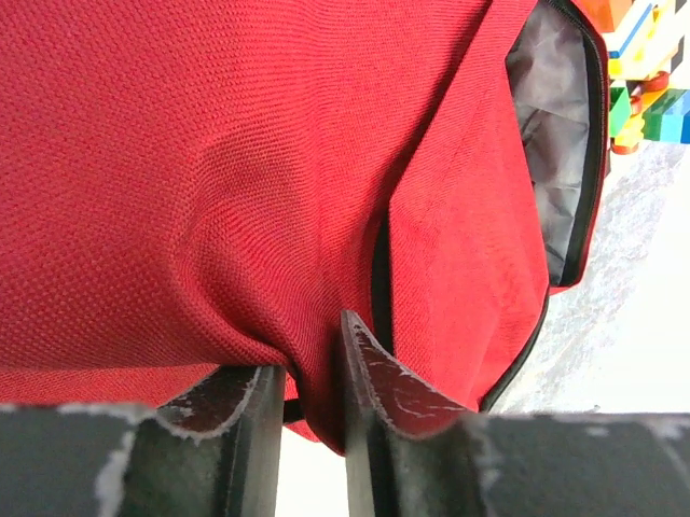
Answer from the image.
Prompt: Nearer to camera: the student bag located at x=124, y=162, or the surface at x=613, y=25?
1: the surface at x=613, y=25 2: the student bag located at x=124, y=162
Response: 2

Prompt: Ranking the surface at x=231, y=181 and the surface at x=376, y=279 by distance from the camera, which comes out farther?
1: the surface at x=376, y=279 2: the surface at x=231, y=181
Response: 1

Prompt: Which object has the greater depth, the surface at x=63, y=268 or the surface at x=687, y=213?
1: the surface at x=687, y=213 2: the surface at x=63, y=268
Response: 1

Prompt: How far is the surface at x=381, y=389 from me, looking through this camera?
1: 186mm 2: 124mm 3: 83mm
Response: 3

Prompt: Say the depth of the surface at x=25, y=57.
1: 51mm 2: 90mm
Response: 2

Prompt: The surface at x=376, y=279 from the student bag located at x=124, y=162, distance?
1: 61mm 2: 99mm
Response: 2

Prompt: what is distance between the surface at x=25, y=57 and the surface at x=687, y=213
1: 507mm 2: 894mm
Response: 2

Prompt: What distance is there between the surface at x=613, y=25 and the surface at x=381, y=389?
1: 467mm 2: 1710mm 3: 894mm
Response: 1

